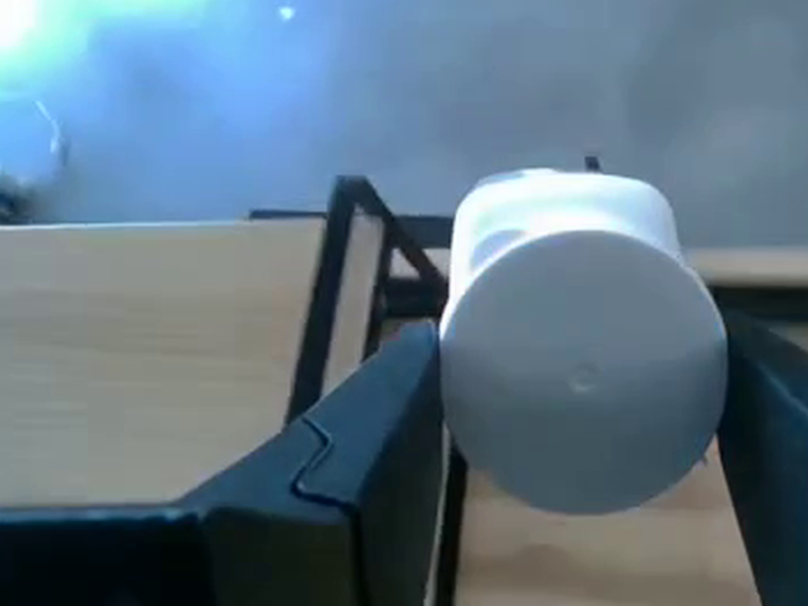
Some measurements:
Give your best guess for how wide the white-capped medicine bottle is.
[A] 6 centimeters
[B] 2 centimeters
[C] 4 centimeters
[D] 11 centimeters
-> C
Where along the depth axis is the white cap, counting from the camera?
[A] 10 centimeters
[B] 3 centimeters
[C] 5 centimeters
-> A
